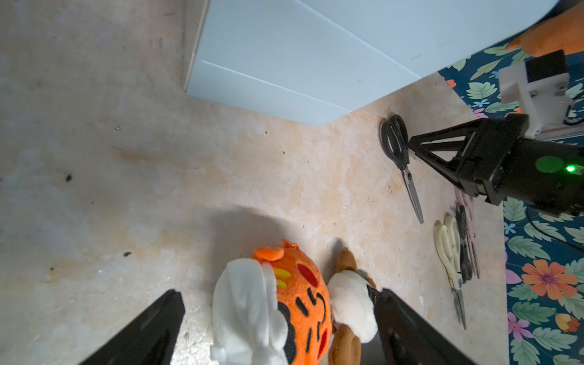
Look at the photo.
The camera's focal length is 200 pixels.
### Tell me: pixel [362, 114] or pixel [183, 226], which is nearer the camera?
Pixel [183, 226].

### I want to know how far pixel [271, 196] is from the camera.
Approx. 19.3 centimeters.

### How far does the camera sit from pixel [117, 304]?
Approx. 12.9 centimeters.

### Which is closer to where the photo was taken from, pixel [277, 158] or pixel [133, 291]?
Pixel [133, 291].

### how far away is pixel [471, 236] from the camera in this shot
Approx. 43.1 centimeters.

